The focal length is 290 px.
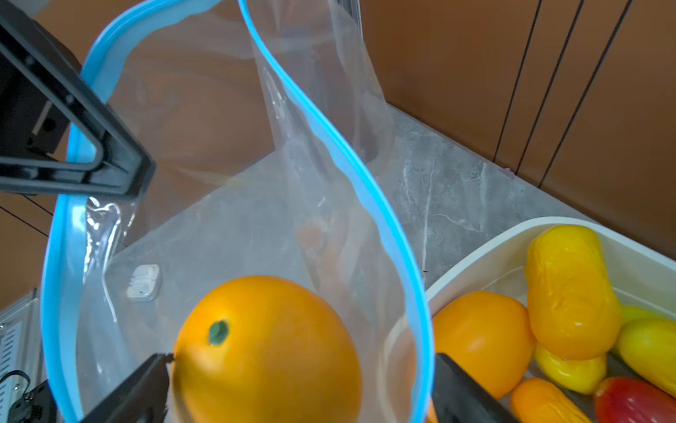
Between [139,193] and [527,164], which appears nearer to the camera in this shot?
[139,193]

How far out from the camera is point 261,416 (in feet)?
0.269

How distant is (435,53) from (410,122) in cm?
12.4

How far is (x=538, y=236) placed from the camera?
0.315 meters

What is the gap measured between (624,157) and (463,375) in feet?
1.335

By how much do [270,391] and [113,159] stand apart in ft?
0.279

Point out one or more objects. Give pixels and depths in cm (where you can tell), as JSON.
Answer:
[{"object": "small white case", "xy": [144, 283], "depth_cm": 47.4}, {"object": "white tray", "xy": [520, 238], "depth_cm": 33.5}, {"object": "orange", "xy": [265, 372], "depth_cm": 8.5}, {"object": "bag", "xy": [297, 130]}]

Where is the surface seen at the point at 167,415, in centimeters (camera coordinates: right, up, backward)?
(-5.4, -6.0, -8.5)

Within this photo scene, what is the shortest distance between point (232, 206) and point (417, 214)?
1.112 feet

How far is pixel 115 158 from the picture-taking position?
87mm

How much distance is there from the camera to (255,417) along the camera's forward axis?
82 millimetres

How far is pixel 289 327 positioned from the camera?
0.308ft

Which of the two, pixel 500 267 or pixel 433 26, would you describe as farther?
pixel 433 26

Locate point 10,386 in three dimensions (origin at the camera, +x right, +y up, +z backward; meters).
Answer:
(-0.519, -0.260, -0.396)

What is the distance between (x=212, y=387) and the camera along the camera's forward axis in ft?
0.268

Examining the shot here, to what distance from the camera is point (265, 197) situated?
54.5 centimetres

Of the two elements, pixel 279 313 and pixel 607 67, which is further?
pixel 607 67

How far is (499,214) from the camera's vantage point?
0.440 m
